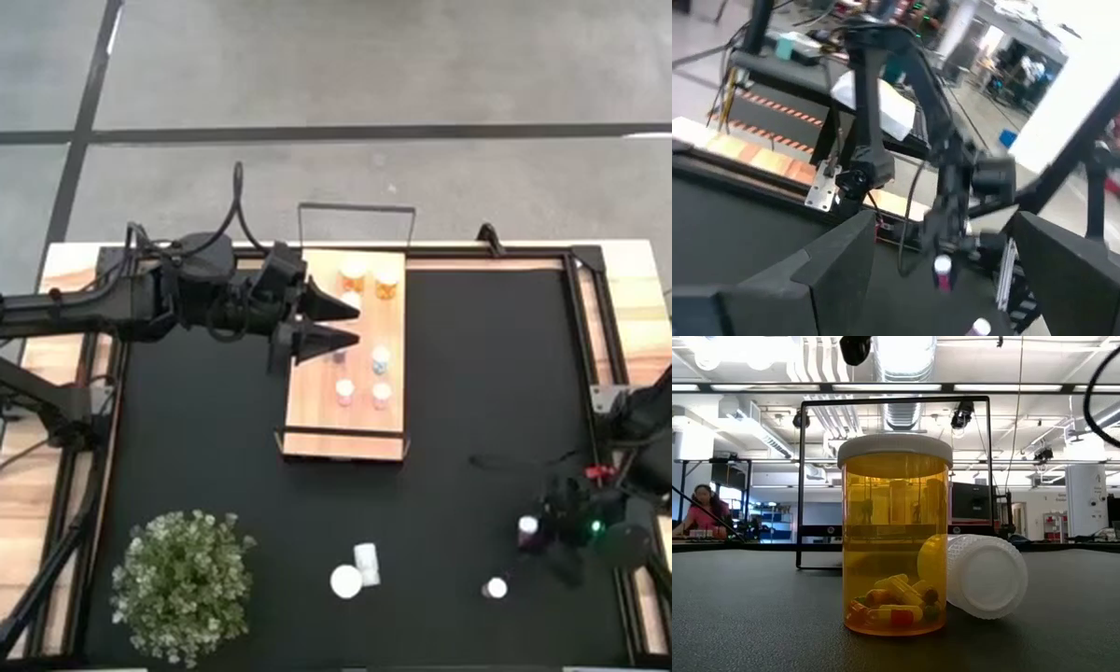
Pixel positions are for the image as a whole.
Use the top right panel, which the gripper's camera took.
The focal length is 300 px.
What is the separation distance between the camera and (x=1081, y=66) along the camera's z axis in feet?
11.814

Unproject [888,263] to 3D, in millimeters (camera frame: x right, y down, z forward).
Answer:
(-14, 190, 600)

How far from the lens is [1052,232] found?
8.2 cm

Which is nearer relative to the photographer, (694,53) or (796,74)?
(796,74)

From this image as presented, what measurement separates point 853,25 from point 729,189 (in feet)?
1.238

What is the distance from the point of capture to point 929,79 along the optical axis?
48.8cm

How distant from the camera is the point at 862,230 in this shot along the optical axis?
0.288ft

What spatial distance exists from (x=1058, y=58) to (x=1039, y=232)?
5.464 m

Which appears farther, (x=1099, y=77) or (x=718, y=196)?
(x=1099, y=77)

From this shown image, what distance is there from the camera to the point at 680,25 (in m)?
3.322

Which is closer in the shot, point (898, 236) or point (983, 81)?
point (898, 236)

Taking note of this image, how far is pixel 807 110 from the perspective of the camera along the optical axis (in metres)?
2.931

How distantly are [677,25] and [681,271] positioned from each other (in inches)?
151.84

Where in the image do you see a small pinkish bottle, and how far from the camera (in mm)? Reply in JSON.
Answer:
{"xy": [942, 271], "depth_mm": 465}

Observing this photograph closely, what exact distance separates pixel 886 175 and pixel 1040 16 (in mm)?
5112

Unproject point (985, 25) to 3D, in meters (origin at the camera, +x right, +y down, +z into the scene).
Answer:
(1.422, -2.262, 4.703)

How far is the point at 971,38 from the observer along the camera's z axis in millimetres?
4804

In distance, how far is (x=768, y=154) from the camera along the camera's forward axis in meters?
0.740
